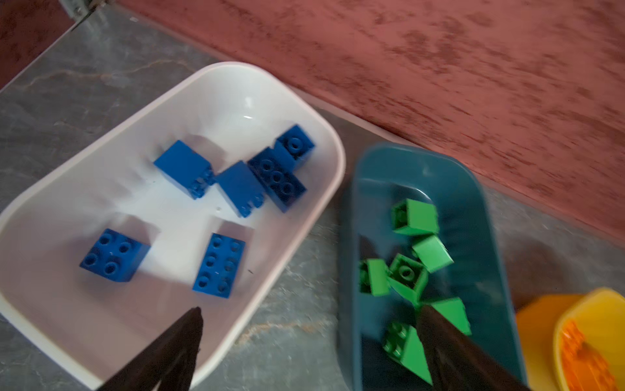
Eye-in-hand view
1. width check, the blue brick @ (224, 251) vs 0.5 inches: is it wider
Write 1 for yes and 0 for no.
1
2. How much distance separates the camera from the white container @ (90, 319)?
6.1 inches, roughly.
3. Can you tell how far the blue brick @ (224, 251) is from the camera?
Approximately 8.0 inches.
